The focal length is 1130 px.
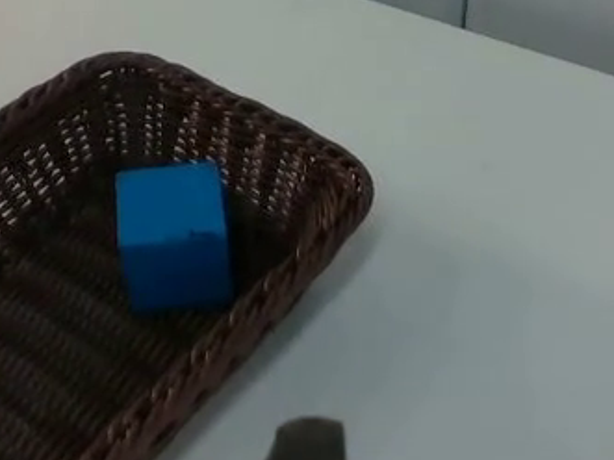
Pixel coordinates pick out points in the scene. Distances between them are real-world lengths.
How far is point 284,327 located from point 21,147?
162mm

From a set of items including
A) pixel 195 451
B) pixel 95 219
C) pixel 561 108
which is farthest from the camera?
pixel 561 108

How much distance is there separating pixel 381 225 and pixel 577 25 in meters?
0.210

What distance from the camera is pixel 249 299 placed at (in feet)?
1.604

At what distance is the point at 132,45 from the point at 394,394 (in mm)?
305

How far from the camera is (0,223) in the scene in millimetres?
580

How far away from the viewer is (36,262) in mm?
581

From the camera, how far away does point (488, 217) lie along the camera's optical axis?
0.613m

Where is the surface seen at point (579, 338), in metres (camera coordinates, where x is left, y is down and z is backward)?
(-0.134, 0.054, -0.558)

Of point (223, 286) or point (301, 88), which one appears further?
point (301, 88)

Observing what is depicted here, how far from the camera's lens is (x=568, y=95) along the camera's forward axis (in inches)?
26.75

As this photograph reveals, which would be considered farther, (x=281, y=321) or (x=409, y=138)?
(x=409, y=138)

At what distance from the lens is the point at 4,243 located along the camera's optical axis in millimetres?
582

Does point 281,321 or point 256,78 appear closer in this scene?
point 281,321

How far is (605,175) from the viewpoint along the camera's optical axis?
63.3 centimetres

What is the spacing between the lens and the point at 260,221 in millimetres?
593

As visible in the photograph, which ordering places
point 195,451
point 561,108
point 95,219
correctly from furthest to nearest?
point 561,108 → point 95,219 → point 195,451

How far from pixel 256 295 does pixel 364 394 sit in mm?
83

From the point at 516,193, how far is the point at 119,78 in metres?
0.226

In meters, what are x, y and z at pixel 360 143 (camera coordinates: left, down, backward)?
(-0.031, -0.050, -0.653)

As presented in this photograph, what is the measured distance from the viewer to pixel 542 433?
0.522 meters

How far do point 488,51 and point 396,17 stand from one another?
0.067 metres

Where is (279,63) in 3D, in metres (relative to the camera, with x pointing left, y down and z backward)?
(0.017, -0.104, -0.703)
